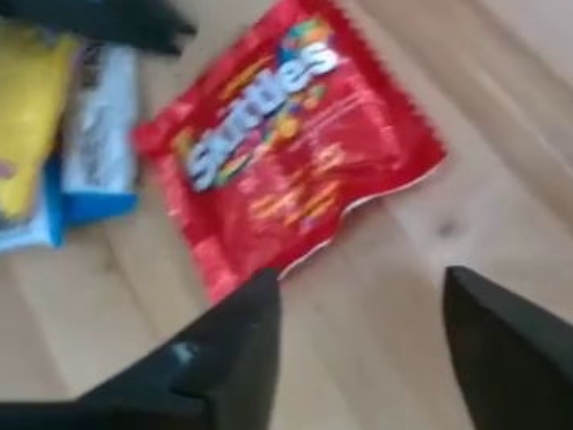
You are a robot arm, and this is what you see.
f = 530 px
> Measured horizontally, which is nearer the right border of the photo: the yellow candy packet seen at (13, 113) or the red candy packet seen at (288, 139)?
The red candy packet.
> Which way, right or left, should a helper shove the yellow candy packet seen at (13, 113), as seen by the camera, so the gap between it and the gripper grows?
Left.
